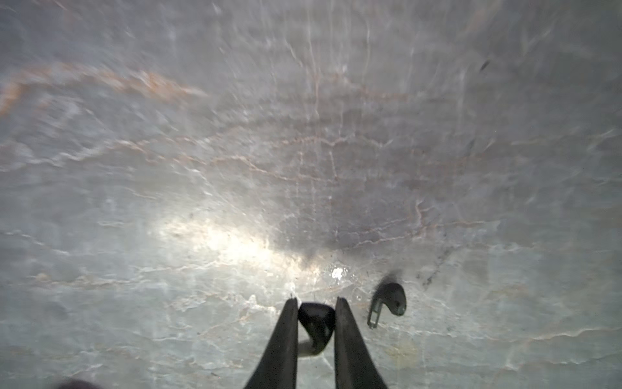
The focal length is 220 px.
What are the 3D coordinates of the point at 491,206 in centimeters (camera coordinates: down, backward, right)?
(1.1, -12.4, 10.1)

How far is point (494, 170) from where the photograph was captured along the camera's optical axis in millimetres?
120

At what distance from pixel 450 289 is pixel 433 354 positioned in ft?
0.150

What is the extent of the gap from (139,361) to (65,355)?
0.047 meters

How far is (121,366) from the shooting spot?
5.63 inches

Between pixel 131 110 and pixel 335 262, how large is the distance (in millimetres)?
134

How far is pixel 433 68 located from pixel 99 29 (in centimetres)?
16.4

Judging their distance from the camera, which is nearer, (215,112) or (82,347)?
(215,112)

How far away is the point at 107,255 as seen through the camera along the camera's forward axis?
0.420 feet

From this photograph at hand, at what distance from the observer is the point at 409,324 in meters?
0.138

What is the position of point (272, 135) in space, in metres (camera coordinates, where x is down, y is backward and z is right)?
(-0.025, -0.115, -0.022)

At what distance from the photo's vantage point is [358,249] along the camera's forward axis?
128mm

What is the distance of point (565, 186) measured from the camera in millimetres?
122

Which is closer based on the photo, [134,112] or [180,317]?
[134,112]

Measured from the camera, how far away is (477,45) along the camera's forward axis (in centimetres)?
10.7

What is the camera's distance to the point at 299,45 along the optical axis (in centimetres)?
10.7

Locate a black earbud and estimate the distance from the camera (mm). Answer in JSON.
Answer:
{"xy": [316, 320], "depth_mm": 87}

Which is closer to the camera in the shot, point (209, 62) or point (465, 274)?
point (209, 62)
